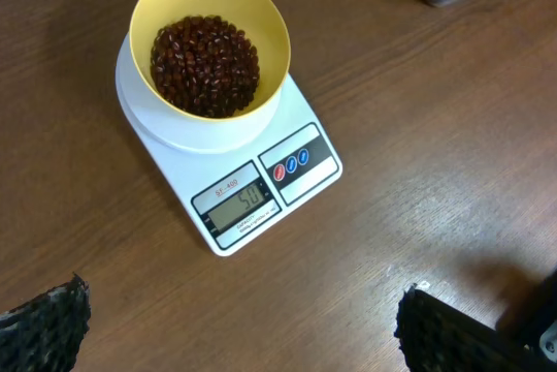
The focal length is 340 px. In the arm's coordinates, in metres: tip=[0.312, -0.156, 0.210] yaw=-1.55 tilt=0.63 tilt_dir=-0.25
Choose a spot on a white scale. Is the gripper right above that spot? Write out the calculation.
White scale: at (244, 166)
Where the gripper would land: (202, 257)
Offset right in the image ≈ 0.035 m
Offset up in the image ≈ 0.082 m
Image right, in the arm's axes = (cos(yaw), sin(yaw)) = (cos(-1.55), sin(-1.55)) = (0.021, -1.000)
Image up, in the arm's axes = (-sin(yaw), cos(yaw)) = (1.000, 0.021)
Move = offset right × image right + offset up × image up = 0.035 × (0.021, -1.000) + 0.082 × (1.000, 0.021) = (0.083, -0.033) m
Target = tip + move = (0.312, -0.156) + (0.083, -0.033) = (0.395, -0.189) m
Length of the move = √(0.083² + (-0.033)²) = 0.089 m
Lined up (within 0.02 m)? 0.089 ≥ 0.02, so no
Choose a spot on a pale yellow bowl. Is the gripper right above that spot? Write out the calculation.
Pale yellow bowl: at (259, 20)
Where the gripper would land: (202, 257)
Offset right in the image ≈ 0.037 m
Offset up in the image ≈ 0.197 m
Image right, in the arm's axes = (cos(yaw), sin(yaw)) = (cos(-1.55), sin(-1.55)) = (0.021, -1.000)
Image up, in the arm's axes = (-sin(yaw), cos(yaw)) = (1.000, 0.021)
Move = offset right × image right + offset up × image up = 0.037 × (0.021, -1.000) + 0.197 × (1.000, 0.021) = (0.198, -0.033) m
Target = tip + move = (0.312, -0.156) + (0.198, -0.033) = (0.510, -0.189) m
Length of the move = √(0.198² + (-0.033)²) = 0.201 m
Lined up (within 0.02 m)? 0.201 ≥ 0.02, so no
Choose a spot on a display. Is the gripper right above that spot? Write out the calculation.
Display: at (247, 199)
Where the gripper would land: (202, 257)
Offset right in the image ≈ 0.038 m
Offset up in the image ≈ 0.053 m
Image right, in the arm's axes = (cos(yaw), sin(yaw)) = (cos(-1.55), sin(-1.55)) = (0.021, -1.000)
Image up, in the arm's axes = (-sin(yaw), cos(yaw)) = (1.000, 0.021)
Move = offset right × image right + offset up × image up = 0.038 × (0.021, -1.000) + 0.053 × (1.000, 0.021) = (0.054, -0.037) m
Target = tip + move = (0.312, -0.156) + (0.054, -0.037) = (0.366, -0.193) m
Length of the move = √(0.054² + (-0.037)²) = 0.065 m
Lined up (within 0.02 m)? 0.065 ≥ 0.02, so no
